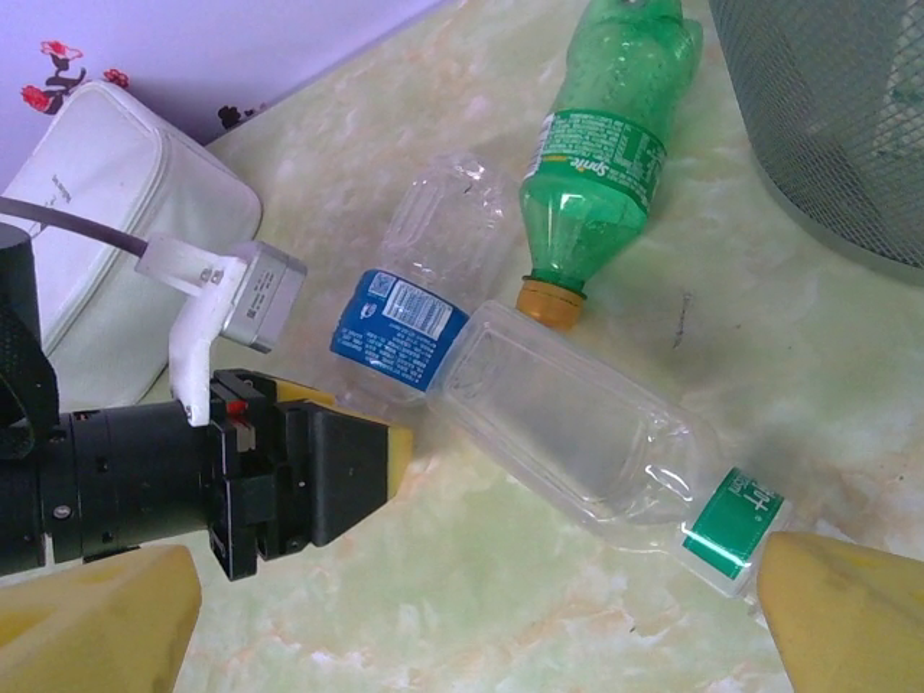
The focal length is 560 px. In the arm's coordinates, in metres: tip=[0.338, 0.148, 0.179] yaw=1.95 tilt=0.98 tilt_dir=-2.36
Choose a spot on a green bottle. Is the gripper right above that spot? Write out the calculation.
Green bottle: pixel (599, 137)
Going straight down, the gripper lands at: (688, 588)
Gap right in the picture ≈ 0.009 m (measured in the arm's xy plane; from this camera angle, the point appears left of the landing spot)
Gap up in the picture ≈ 0.178 m
Picture right, in the arm's axes = (cos(yaw), sin(yaw)) = (cos(1.95), sin(1.95)) = (-0.370, 0.929)
Picture up, in the arm's axes = (-sin(yaw), cos(yaw)) = (-0.929, -0.370)
Move = gap right · picture right + gap up · picture up = 0.009 · (-0.370, 0.929) + 0.178 · (-0.929, -0.370) = (-0.169, -0.057) m
Goal = tip + move = (0.338, 0.148) + (-0.169, -0.057) = (0.169, 0.091) m
Distance to move = √((-0.169)² + (-0.057)²) = 0.178 m
Lined up (within 0.02 m)? 0.178 ≥ 0.02, so no
